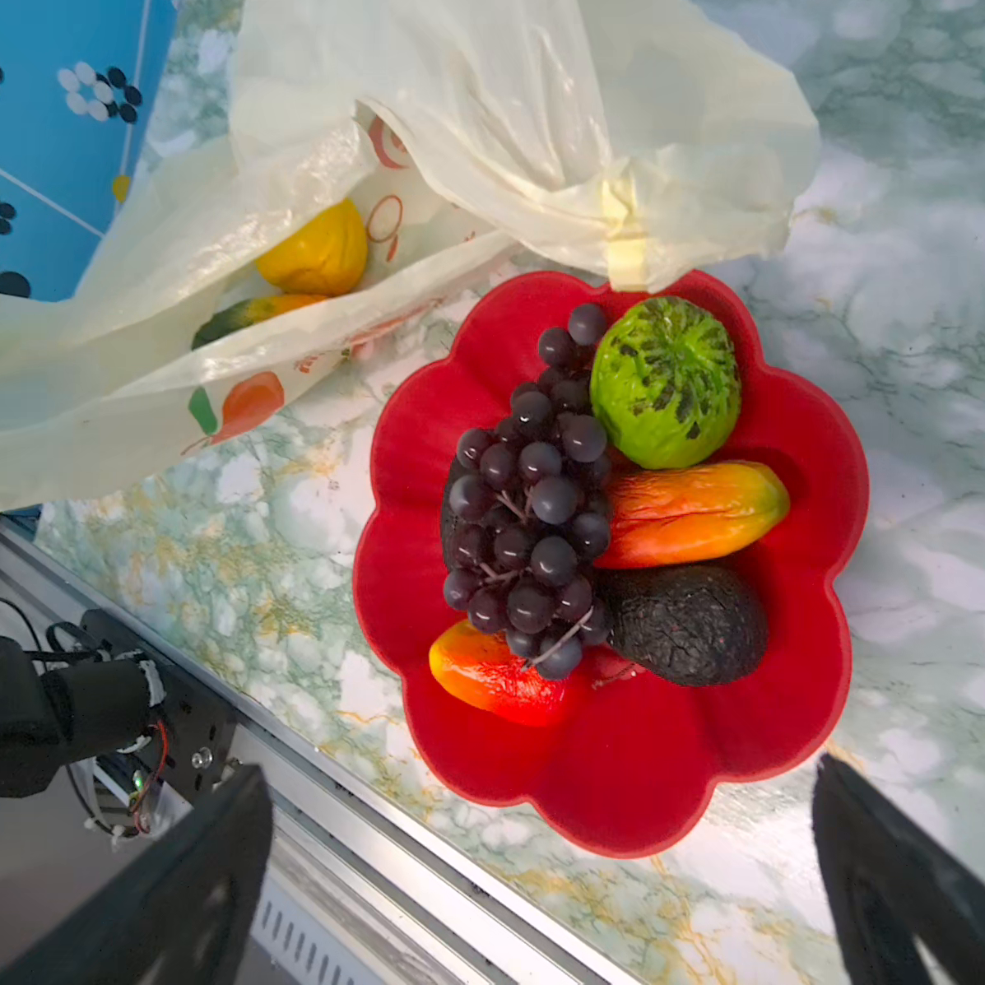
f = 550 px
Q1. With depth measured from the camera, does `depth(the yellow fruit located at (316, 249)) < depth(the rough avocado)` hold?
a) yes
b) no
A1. b) no

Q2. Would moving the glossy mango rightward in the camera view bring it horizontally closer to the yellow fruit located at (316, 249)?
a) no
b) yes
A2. a) no

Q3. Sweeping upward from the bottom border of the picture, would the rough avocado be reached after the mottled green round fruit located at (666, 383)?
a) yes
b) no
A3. b) no

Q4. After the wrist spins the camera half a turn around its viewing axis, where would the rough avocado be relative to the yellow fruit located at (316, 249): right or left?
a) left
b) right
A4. a) left

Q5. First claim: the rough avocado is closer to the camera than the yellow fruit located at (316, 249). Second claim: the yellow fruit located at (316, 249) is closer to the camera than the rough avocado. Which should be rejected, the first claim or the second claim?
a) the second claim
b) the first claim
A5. a) the second claim

